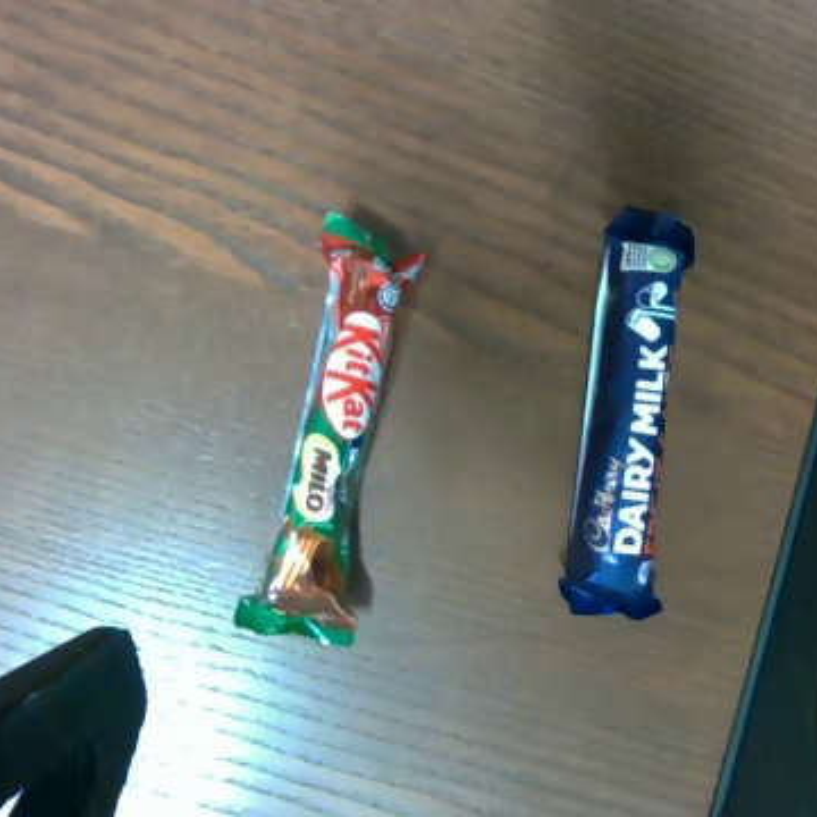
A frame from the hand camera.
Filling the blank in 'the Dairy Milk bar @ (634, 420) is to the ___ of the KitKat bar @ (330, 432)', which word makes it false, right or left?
left
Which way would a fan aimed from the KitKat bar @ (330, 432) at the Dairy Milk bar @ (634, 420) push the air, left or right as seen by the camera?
right
